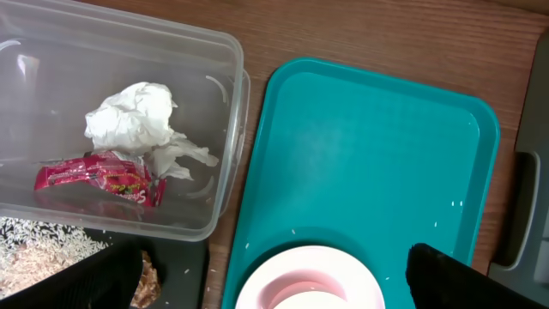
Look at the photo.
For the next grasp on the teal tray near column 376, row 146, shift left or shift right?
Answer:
right
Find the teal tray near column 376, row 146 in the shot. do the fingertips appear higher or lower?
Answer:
lower
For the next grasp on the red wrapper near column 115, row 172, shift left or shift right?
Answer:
left
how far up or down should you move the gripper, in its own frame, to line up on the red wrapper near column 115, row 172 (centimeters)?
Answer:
down: 6.9 centimeters
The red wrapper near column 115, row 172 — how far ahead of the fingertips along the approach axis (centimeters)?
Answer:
17.8 centimeters
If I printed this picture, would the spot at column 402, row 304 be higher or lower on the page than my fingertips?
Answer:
lower
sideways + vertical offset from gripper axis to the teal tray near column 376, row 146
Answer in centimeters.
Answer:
right: 13.0 centimeters, down: 7.5 centimeters
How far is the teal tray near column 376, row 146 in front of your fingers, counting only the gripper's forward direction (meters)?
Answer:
0.256 meters
